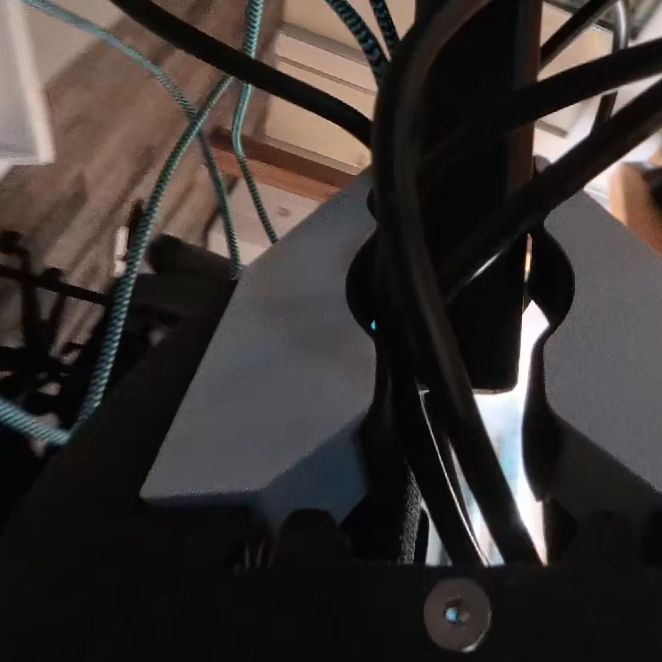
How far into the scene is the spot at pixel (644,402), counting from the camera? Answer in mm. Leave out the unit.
70
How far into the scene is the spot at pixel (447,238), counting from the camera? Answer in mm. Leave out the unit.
103
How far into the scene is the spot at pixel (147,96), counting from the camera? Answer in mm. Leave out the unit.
2473
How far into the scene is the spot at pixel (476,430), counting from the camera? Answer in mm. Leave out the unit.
83
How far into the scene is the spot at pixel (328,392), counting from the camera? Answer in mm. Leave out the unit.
80
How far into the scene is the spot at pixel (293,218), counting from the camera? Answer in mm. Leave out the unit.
4562
